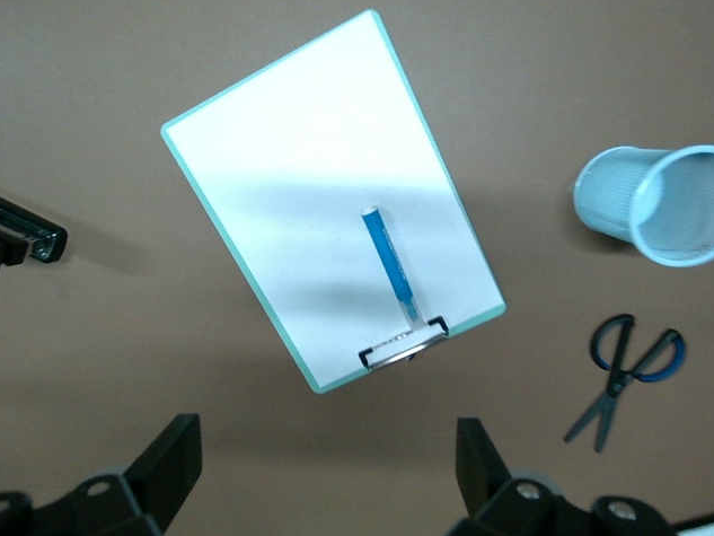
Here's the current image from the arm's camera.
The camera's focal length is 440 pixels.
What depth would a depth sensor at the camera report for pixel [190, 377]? 18.6 in.
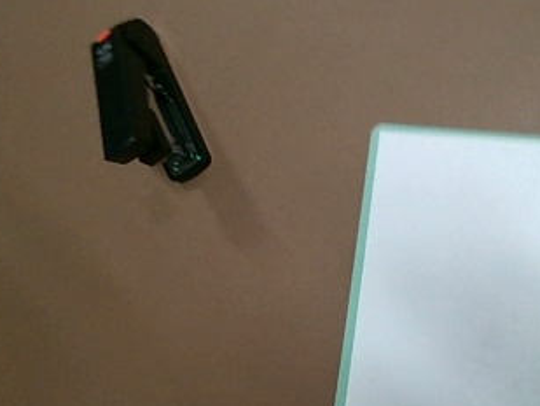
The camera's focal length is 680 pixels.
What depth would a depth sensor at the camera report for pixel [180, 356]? 22.5 in.
